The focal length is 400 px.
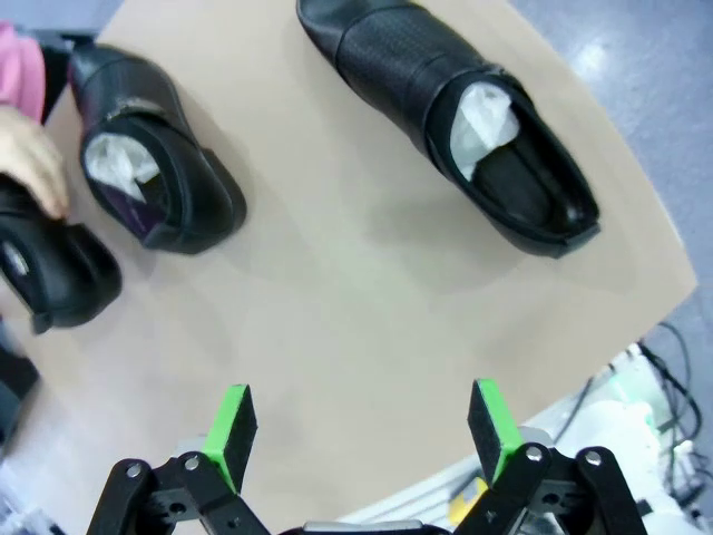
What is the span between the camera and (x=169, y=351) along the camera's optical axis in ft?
1.31

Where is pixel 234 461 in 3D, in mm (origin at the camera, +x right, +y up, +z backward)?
(-37, -56, -110)

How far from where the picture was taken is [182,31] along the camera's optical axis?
309 millimetres

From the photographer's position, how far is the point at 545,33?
99.1 cm

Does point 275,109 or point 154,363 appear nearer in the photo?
point 275,109

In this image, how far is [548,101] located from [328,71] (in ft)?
0.58

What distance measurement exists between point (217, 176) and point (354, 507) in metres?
0.38

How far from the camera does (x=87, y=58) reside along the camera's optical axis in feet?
0.95

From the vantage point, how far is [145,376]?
1.372 feet

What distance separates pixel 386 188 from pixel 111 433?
1.601ft

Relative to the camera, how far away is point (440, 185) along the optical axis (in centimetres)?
30.7

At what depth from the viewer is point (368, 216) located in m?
0.32

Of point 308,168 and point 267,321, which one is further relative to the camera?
point 267,321

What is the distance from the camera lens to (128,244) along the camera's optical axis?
377 mm

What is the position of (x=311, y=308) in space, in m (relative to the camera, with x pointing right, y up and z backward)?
(-0.040, -0.029, -0.354)

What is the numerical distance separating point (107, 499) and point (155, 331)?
14.16 inches

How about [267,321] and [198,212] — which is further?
[267,321]
